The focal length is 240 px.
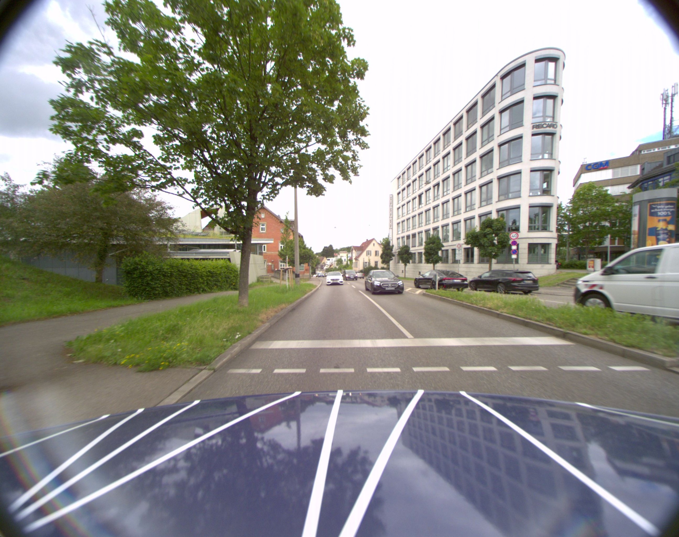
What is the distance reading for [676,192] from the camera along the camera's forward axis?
1182mm

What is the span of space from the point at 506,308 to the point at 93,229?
15.1m

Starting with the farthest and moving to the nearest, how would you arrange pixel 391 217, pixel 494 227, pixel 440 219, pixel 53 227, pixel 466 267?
1. pixel 391 217
2. pixel 440 219
3. pixel 466 267
4. pixel 494 227
5. pixel 53 227

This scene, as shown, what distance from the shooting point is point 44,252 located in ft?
30.9

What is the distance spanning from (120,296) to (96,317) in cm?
459

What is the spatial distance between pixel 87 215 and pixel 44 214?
1.19 metres

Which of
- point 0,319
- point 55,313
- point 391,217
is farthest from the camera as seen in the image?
point 391,217

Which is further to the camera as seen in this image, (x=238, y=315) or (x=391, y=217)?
(x=391, y=217)

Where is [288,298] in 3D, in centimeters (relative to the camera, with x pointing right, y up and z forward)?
(-248, -130, 1127)

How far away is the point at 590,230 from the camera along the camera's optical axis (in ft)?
5.39

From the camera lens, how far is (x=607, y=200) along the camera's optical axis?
62.6 inches

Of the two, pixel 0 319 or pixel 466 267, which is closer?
pixel 0 319

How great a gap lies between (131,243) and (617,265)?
16.9 m

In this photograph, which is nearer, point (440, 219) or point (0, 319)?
point (0, 319)

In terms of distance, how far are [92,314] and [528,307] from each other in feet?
45.7

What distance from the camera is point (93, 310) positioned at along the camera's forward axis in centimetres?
822

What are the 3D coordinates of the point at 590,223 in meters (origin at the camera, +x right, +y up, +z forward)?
(1.73, 0.33, 1.65)

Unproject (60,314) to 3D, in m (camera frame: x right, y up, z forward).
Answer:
(-8.44, -1.30, 7.18)

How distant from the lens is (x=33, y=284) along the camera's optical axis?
29.0 ft

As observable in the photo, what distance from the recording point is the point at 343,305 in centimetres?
1089

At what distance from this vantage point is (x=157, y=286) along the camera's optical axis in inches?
421

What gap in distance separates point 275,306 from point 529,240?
2515cm

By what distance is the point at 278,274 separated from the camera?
34.1m
